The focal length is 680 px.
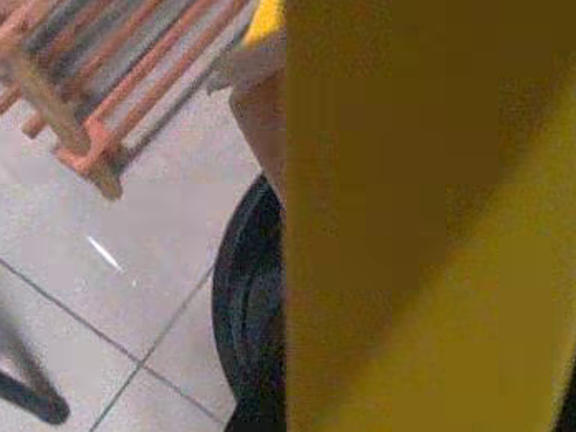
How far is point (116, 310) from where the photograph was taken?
646mm

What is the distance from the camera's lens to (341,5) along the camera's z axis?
0.039 metres

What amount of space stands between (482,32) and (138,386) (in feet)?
2.041

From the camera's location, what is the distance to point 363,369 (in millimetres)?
49

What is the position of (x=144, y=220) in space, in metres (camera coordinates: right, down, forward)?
(-0.145, 0.006, 0.679)

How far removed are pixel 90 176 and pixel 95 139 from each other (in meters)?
0.048

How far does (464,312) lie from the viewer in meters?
0.045

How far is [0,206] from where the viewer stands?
69.5 centimetres

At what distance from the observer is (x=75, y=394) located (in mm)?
617

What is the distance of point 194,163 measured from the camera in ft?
2.292

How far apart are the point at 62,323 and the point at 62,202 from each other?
128 millimetres

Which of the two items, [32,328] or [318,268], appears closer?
[318,268]

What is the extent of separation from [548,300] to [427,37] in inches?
0.73

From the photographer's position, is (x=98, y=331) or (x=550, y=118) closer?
(x=550, y=118)

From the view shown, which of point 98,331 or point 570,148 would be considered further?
point 98,331

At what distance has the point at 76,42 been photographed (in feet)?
2.520

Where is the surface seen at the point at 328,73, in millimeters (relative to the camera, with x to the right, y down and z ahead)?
(2, -8, 41)

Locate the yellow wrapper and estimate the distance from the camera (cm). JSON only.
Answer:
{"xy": [452, 265], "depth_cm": 4.3}
